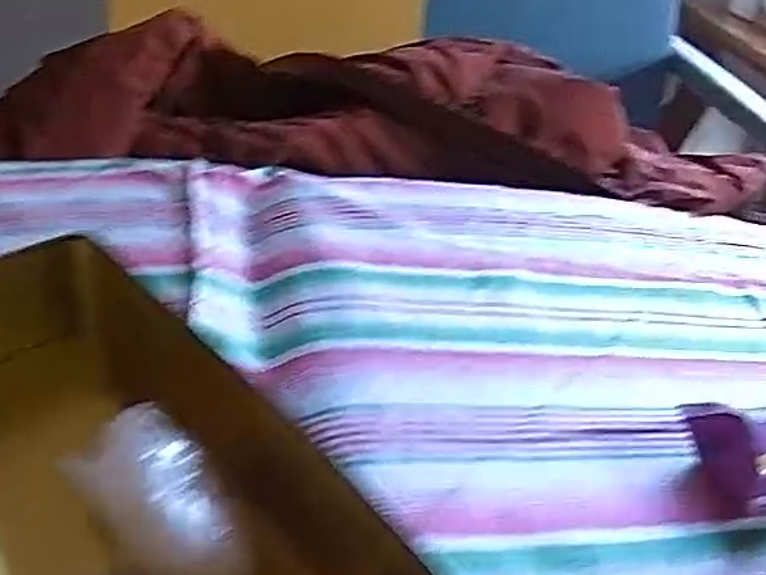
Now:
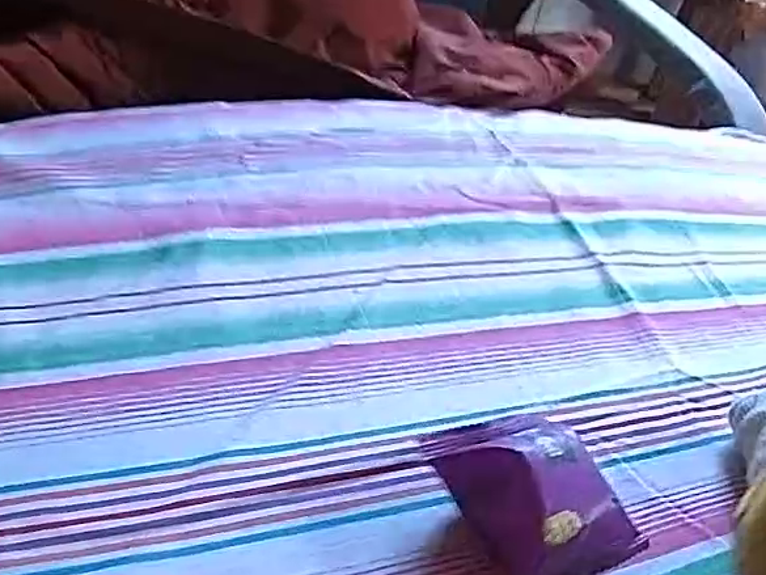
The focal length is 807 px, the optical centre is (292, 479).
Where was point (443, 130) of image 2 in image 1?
[660, 223]
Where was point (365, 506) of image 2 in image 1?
[638, 450]
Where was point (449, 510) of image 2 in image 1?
[692, 459]
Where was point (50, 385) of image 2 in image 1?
[422, 350]
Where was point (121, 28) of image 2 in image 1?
[406, 117]
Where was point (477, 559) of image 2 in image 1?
[712, 492]
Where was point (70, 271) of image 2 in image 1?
[418, 282]
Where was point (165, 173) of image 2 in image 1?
[471, 229]
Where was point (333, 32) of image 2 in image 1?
[566, 140]
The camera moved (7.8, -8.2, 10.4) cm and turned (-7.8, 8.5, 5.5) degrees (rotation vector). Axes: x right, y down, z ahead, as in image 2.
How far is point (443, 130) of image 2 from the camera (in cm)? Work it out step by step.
Same point in image 1: (660, 223)
Lens distortion: too large to triangulate
Depth ≈ 39.3 cm
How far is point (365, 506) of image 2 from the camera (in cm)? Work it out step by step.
Same point in image 1: (638, 450)
Lens distortion: too large to triangulate
Depth ≈ 24.7 cm
